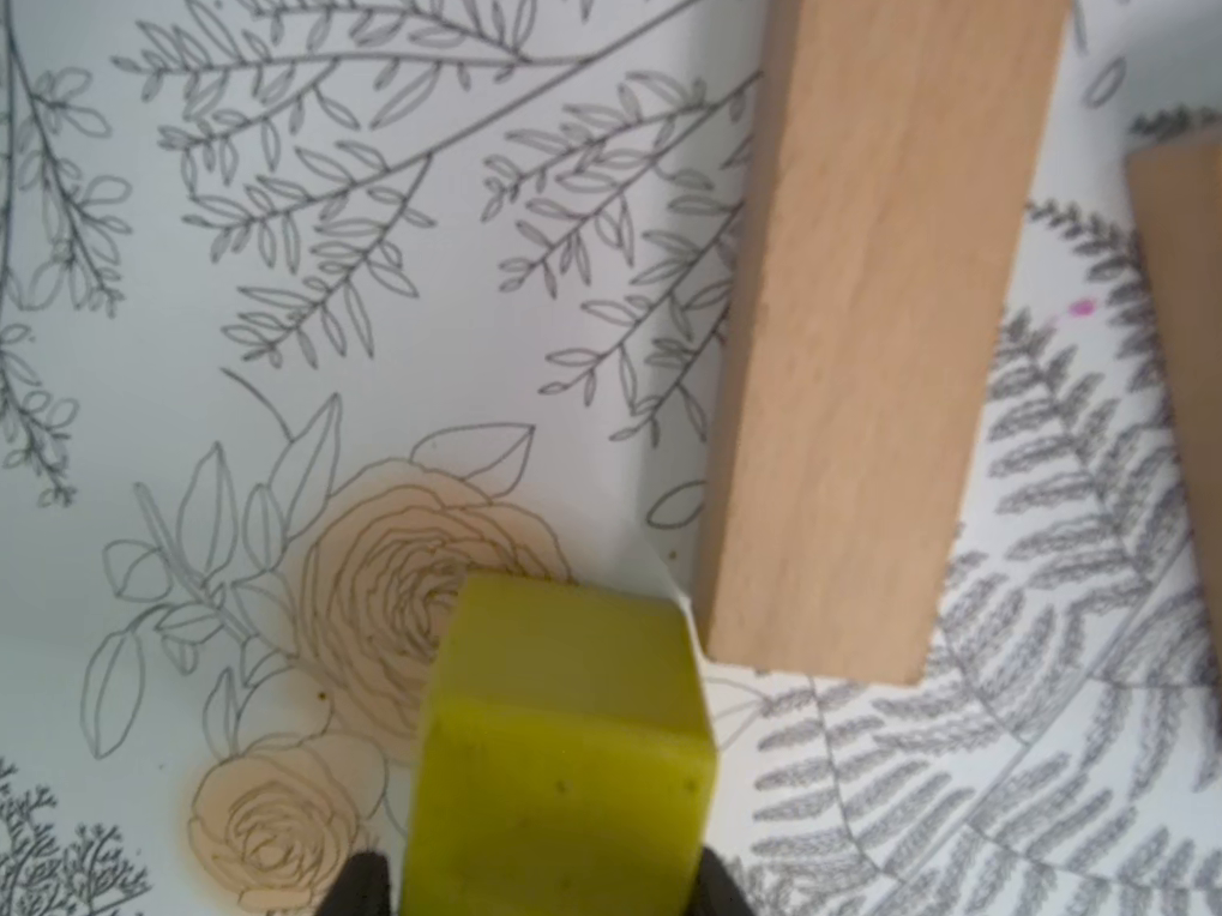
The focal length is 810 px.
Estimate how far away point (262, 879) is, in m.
0.122
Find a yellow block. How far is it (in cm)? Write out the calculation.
Pixel: (565, 766)
Opposite edges: (405, 860), (687, 898)
Apparent size = sqrt((687 - 405)^2 + (898 - 860)^2) = 285 px
Actual size ≈ 2.8 cm
Distance = focal length * actual size / apparent size = 810 * 2.8 / 285 = 8.0 cm
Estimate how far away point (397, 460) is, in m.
0.104
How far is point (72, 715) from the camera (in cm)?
11.7
